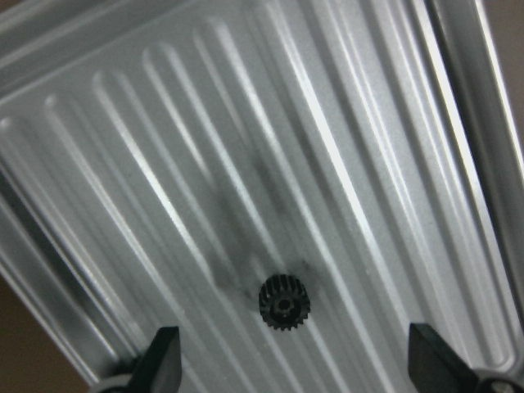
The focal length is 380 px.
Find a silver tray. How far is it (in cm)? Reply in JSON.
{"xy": [343, 122], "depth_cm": 15.2}
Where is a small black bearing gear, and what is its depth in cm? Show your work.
Position in the image: (282, 303)
Edge pixels: (284, 273), (284, 330)
Span in the image = 330 − 273 = 57 px
Actual span ≈ 2.4 cm
Depth = focal length × actual span ÷ span in the image = 380 × 2.4 ÷ 57 = 16.0 cm
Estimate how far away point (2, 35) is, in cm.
12.5
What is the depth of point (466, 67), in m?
0.148
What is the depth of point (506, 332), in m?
0.191
